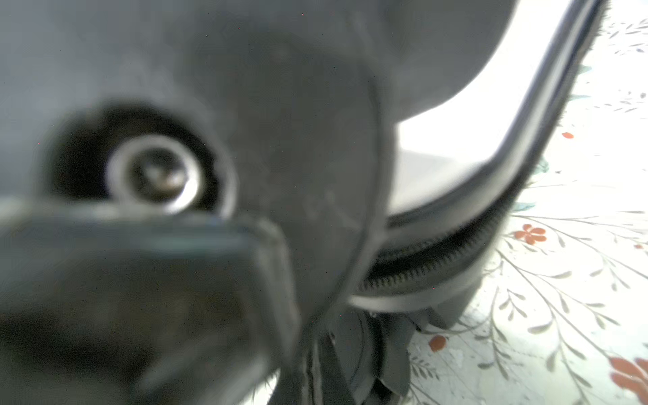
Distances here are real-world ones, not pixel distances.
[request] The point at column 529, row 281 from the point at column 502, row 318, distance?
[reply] 0.028 m
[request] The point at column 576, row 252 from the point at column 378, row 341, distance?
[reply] 0.132 m
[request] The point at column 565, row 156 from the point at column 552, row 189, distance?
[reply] 0.033 m
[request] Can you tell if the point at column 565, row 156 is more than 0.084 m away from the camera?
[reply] yes
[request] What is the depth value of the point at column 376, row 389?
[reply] 0.120 m
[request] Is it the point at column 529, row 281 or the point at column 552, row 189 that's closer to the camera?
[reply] the point at column 529, row 281
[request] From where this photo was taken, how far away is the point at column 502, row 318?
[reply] 0.135 m
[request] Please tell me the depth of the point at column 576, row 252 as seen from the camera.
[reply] 0.137 m
